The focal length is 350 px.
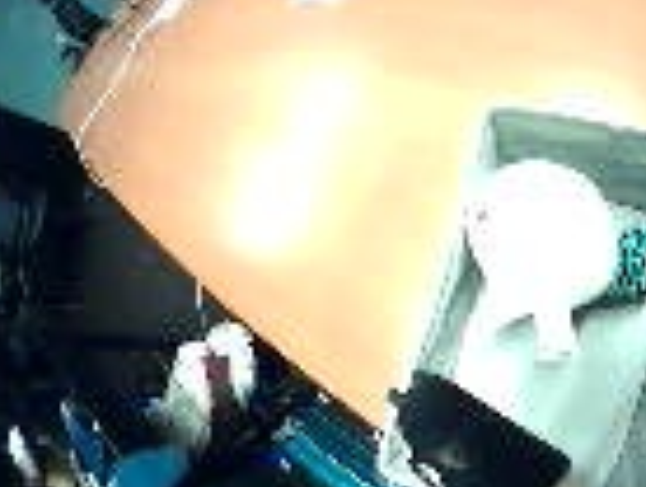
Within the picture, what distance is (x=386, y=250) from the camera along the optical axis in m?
0.479

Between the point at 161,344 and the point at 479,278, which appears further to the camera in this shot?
the point at 161,344

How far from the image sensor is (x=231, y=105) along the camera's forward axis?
0.751 meters

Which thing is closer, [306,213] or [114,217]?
[306,213]

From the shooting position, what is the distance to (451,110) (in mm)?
479

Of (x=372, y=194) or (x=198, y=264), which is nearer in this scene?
(x=372, y=194)

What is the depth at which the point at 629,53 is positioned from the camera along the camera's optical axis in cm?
35.5

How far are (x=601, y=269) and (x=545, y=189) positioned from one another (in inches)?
3.07

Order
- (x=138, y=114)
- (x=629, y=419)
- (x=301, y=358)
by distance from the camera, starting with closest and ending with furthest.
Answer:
(x=629, y=419), (x=301, y=358), (x=138, y=114)

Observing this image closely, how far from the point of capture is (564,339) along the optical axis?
0.708 feet

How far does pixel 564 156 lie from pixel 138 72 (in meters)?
1.327

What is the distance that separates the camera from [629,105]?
13.54 inches

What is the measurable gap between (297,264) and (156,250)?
6.722 ft

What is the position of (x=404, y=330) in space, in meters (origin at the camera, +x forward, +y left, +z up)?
(0.436, -0.105, -0.111)

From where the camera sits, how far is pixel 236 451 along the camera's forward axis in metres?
0.962

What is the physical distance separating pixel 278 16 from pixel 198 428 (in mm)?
1256

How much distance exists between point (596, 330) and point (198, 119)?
86.5 centimetres

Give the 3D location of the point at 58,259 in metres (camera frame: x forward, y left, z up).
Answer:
(3.238, 2.764, -0.070)

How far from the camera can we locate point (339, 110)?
58.6cm

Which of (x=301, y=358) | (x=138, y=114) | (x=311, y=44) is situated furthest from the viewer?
(x=138, y=114)

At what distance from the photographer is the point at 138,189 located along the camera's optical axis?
0.890 meters

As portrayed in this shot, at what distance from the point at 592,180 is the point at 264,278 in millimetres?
485

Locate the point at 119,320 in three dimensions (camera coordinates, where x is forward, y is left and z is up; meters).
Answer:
(2.398, 1.521, -0.518)
